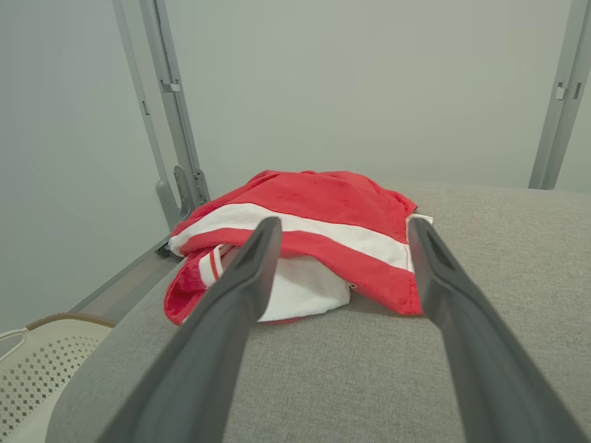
farther from camera: the spot at 163,135 or the spot at 586,96? Answer: The spot at 163,135.
The spot at 422,175 vs the spot at 11,315: is the first one nearer the camera? Answer: No.
Which has the larger depth value, the spot at 487,90 or the spot at 464,243? Answer: The spot at 487,90.
Need depth of the spot at 189,22 from the camera. Answer: About 33.4 in.
What distance is there between the spot at 586,96 and the spot at 487,90? Answer: About 8.4 in.
